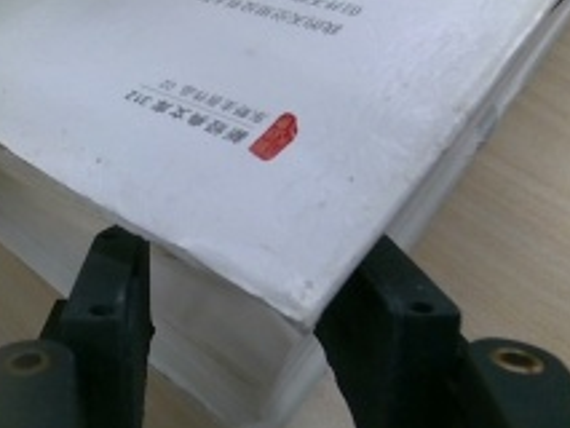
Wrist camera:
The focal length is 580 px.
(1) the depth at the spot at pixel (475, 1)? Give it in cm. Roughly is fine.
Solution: Depth: 9cm.
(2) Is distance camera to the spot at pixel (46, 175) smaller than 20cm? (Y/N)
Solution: Y.
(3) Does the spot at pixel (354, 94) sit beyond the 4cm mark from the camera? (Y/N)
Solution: Y.
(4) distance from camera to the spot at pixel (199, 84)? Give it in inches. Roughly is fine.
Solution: Roughly 3in.
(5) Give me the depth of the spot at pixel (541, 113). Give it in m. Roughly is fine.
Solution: Close to 0.20m.
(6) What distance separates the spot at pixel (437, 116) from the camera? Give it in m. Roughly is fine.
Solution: Depth: 0.08m.
